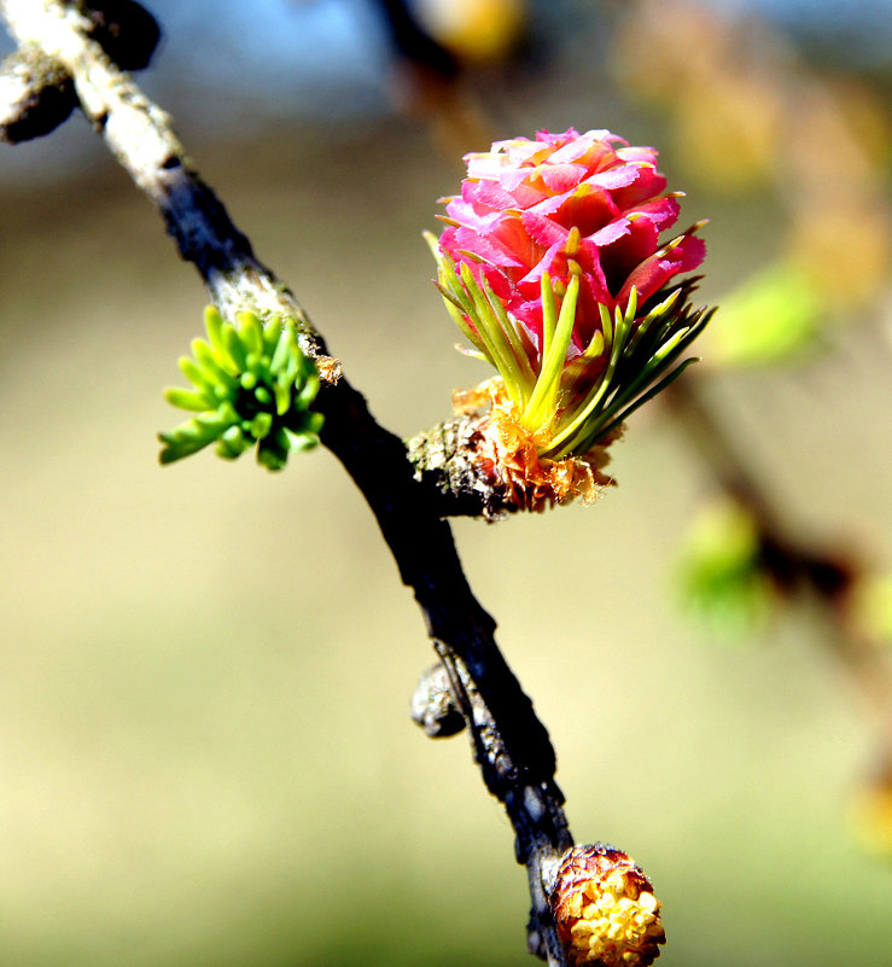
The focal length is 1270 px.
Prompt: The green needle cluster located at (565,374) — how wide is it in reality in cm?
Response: 1.1 cm

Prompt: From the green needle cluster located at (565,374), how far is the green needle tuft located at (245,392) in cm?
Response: 1.6 cm

